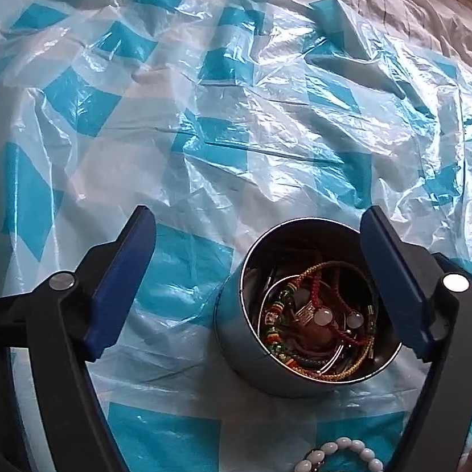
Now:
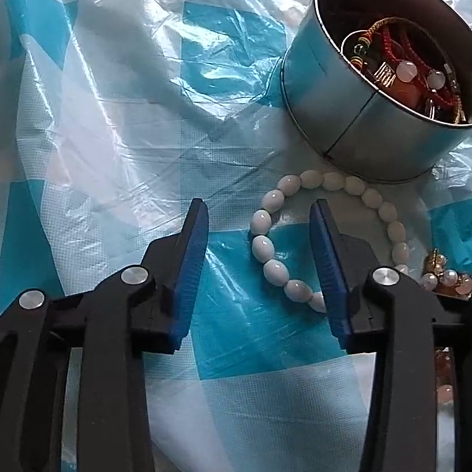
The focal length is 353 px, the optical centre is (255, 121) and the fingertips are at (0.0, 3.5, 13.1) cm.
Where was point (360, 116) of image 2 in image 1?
[259, 361]
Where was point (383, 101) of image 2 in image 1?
[274, 362]
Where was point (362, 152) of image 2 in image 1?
[262, 379]
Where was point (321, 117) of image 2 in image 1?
[235, 346]
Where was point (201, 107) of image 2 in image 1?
[142, 317]
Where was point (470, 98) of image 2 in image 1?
[386, 336]
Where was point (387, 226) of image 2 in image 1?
[275, 429]
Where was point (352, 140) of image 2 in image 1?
[254, 370]
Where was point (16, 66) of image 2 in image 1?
[6, 247]
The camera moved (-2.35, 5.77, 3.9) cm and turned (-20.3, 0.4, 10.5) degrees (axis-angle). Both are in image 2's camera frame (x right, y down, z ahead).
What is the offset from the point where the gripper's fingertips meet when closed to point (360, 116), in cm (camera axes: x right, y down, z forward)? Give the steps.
Same point in image 1: (259, 361)
Lens distortion: too large to triangulate
Depth ~ 12.8 cm
Right of the camera ~ 4.0 cm
Down from the camera ~ -0.2 cm
Offset = (right, down, depth) - fingertips = (4.0, -0.2, 12.8) - (0.0, 3.5, 13.1) = (4.0, -3.7, -0.3) cm
Between the fingers? no
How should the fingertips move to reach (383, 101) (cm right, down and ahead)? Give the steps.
Same point in image 1: (274, 362)
Lens distortion: too large to triangulate
Depth ~ 11.7 cm
Right of the camera ~ 4.5 cm
Down from the camera ~ -0.7 cm
Offset = (right, down, depth) - fingertips = (4.5, -0.7, 11.7) - (0.0, 3.5, 13.1) = (4.5, -4.2, -1.4) cm
Between the fingers? no
